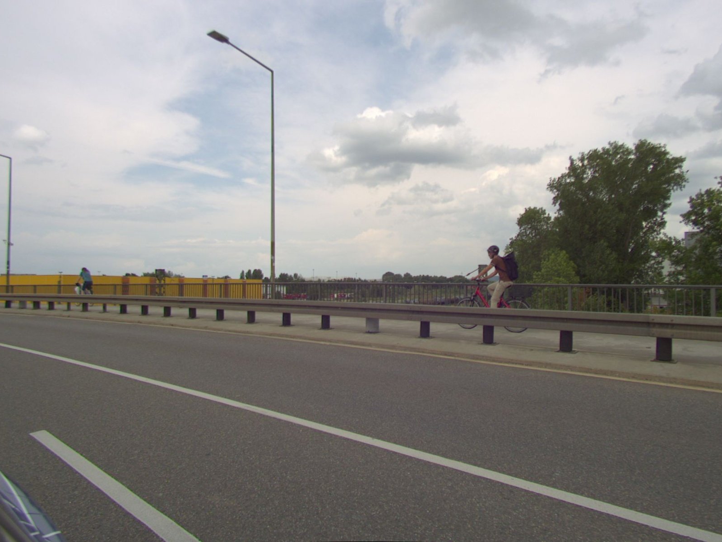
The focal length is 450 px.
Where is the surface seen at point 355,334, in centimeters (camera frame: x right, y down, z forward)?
(-11, 129, 956)

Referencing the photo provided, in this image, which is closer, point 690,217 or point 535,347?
point 535,347

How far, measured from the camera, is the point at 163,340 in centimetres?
1013

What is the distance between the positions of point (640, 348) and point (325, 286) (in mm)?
8853

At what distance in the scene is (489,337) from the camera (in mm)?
8569

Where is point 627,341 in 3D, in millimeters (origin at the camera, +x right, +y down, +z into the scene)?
(4789, 1223, 7959)

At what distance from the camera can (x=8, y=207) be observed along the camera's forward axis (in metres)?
27.4

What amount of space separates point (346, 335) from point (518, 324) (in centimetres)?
361

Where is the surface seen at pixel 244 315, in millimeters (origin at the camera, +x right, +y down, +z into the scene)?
(-3688, 1385, 14394)

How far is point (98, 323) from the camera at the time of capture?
14.3 m

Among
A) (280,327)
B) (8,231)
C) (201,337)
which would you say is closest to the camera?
(201,337)

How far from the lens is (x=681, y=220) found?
32.2 m

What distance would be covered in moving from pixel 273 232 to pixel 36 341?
7.54m

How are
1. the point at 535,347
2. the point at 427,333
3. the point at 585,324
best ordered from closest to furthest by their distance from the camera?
the point at 585,324
the point at 535,347
the point at 427,333

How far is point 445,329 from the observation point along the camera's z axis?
993 centimetres

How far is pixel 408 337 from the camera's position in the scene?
887 centimetres

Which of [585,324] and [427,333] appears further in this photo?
[427,333]

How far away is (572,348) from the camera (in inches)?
274

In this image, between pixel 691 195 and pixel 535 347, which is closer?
pixel 535 347

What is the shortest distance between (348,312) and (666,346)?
19.0ft

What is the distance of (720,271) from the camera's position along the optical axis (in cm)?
3029

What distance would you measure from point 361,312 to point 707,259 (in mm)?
31817

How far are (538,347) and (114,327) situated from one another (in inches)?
456
